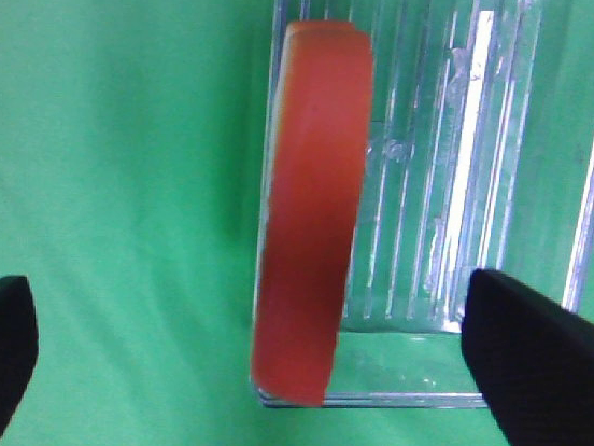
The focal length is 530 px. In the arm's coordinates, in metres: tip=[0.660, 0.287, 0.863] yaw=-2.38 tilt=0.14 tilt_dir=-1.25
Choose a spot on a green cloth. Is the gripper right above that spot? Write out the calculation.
Green cloth: pixel (87, 72)
Where the gripper would land: (248, 302)
Offset right in the picture ≈ -0.061 m
Offset up in the picture ≈ 0.045 m
Picture right, in the arm's axes = (cos(yaw), sin(yaw)) = (cos(-2.38), sin(-2.38)) = (-0.724, -0.690)
Picture up, in the arm's axes = (-sin(yaw), cos(yaw)) = (0.690, -0.724)
Move = offset right * picture right + offset up * picture up = -0.061 * (-0.724, -0.690) + 0.045 * (0.690, -0.724) = (0.075, 0.010) m
Goal = tip + move = (0.660, 0.287) + (0.075, 0.010) = (0.735, 0.297) m
Distance to move = sqrt(0.075^2 + 0.010^2) = 0.076 m
Lined up (within 0.02 m)? 0.076 >= 0.02, so no
